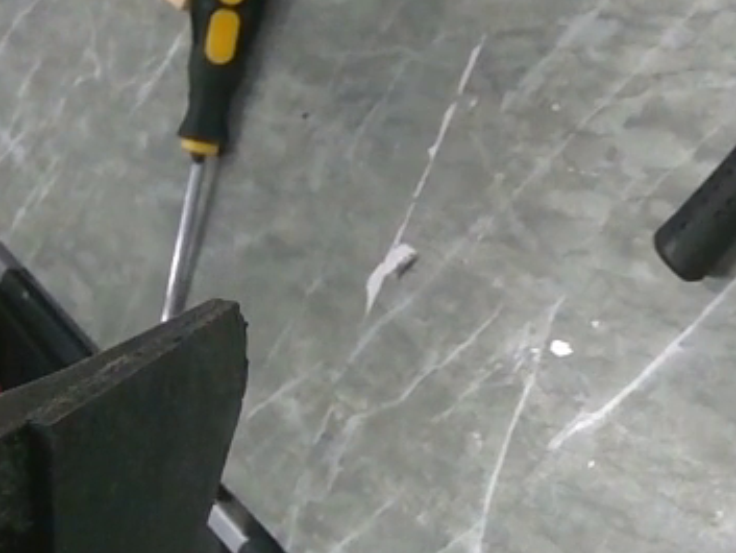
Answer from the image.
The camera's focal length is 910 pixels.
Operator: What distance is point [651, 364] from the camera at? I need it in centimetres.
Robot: It's about 27.2 cm away.
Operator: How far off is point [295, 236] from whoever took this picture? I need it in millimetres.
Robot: Depth: 392 mm.
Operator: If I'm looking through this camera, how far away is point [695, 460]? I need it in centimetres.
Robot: Point [695, 460] sits about 26.1 cm away.
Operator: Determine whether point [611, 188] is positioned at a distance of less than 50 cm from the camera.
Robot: Yes.
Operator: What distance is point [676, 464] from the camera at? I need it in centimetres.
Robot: Depth: 26.5 cm.
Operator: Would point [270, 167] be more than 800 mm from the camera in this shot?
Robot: No.
